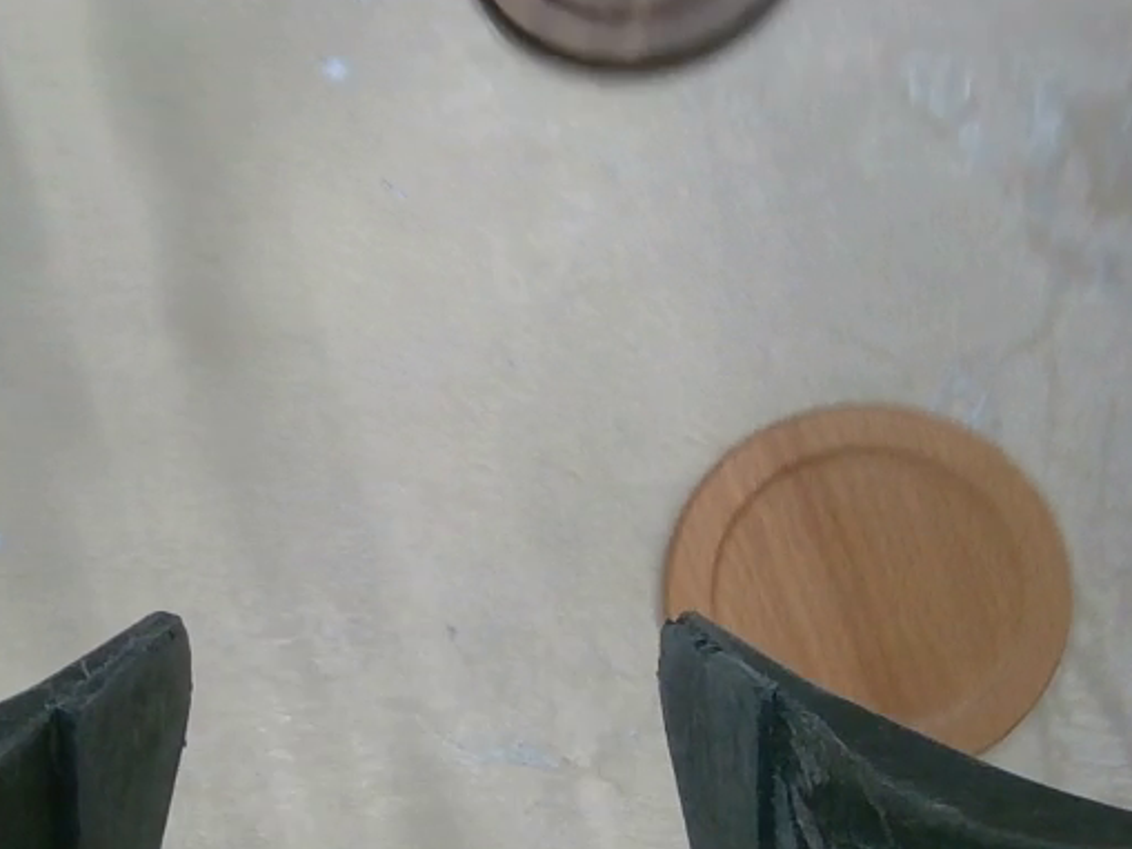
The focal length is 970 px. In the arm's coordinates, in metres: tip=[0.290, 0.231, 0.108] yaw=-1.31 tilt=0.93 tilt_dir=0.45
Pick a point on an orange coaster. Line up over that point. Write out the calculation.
Orange coaster: pixel (870, 556)
Going straight down, the gripper lands at: (522, 596)
Error right in the picture ≈ 0.084 m
Error up in the picture ≈ 0.011 m
Picture right, in the arm's axes = (cos(yaw), sin(yaw)) = (cos(-1.31), sin(-1.31)) = (0.258, -0.966)
Picture up, in the arm's axes = (-sin(yaw), cos(yaw)) = (0.966, 0.258)
Move = error right × picture right + error up × picture up = 0.084 × (0.258, -0.966) + 0.011 × (0.966, 0.258) = (0.032, -0.078) m
Target = tip + move = (0.290, 0.231) + (0.032, -0.078) = (0.322, 0.153) m
Distance to move = √(0.032² + (-0.078)²) = 0.084 m
Already lined up (within 0.02 m)? 0.084 ≥ 0.02, so no
